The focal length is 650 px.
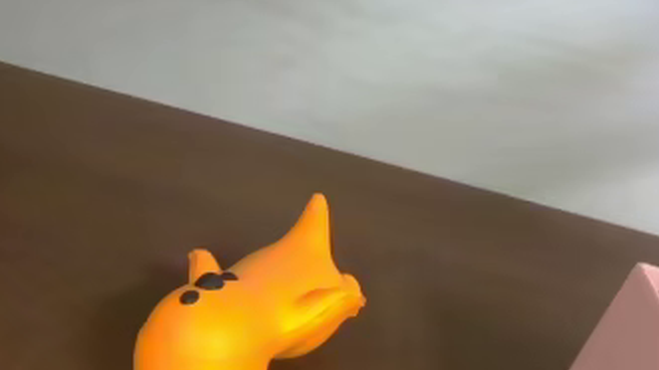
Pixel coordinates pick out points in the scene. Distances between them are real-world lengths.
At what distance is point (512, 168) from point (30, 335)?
454 millimetres

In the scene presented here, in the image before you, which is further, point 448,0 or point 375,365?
point 448,0

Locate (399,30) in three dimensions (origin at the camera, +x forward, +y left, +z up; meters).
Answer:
(0.579, -0.058, 0.133)

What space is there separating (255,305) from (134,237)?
0.155 m

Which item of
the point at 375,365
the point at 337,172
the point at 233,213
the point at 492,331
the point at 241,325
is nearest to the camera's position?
the point at 241,325

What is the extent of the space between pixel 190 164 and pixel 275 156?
0.281 feet

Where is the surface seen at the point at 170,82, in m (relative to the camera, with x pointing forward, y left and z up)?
(0.612, 0.153, 0.098)

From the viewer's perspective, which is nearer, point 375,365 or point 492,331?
point 375,365

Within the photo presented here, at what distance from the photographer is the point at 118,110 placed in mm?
585

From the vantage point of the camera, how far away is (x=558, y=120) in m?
0.603

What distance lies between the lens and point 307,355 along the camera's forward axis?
36.5 centimetres

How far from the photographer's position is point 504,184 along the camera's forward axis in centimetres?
63.2

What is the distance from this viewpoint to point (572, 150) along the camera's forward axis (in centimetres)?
61.3

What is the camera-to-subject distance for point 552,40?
57.5 centimetres

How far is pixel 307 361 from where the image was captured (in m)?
0.361

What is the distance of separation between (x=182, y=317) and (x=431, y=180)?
38.9cm

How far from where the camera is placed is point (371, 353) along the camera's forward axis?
0.382 metres

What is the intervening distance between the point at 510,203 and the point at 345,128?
16.8cm

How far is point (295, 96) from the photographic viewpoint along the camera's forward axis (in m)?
0.609

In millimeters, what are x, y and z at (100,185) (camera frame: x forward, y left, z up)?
(463, 170, 0)

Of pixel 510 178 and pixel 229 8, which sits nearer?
pixel 229 8

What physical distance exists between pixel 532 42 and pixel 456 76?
6.6 cm

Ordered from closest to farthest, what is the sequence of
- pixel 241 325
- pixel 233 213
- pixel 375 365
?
pixel 241 325 < pixel 375 365 < pixel 233 213
